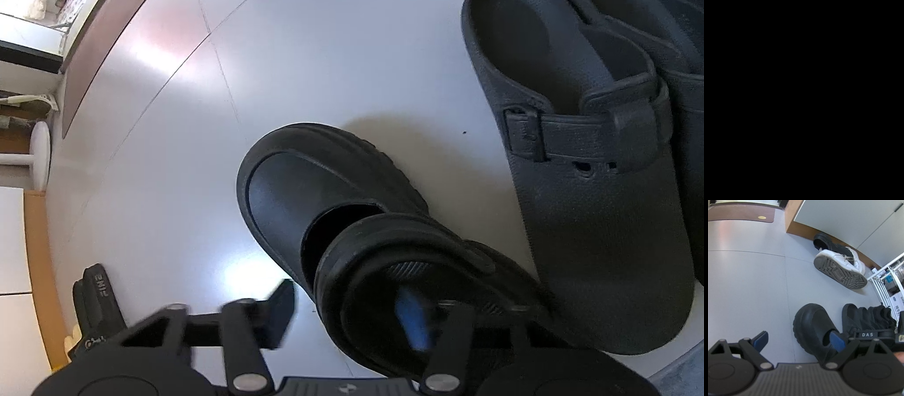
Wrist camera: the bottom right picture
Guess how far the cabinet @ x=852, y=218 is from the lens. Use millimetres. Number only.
476
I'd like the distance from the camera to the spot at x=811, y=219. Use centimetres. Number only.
48.4
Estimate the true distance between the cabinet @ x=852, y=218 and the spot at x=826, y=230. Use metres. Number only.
0.183
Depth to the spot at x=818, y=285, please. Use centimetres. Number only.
46.4
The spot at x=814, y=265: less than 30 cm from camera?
no
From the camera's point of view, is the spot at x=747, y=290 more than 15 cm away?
yes
